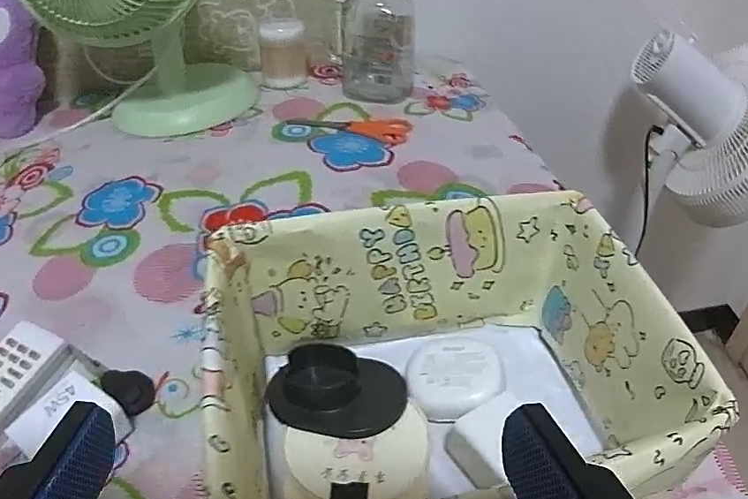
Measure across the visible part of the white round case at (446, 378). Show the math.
True size ≈ 5.0 cm
Edges: (412, 400), (494, 350)
Size in the image = √((494 − 412)² + (400 − 350)²) = 96 px
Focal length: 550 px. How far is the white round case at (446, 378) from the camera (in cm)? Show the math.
Depth = focal length × true size / size in the image = 550 × 5.0 / 96 = 28.6 cm
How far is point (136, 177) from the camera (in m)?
0.49
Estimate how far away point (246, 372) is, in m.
0.23
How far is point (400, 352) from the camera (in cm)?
29.7
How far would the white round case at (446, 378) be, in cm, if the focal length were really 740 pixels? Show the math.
Depth = focal length × true size / size in the image = 740 × 5.0 / 96 = 38.5 cm
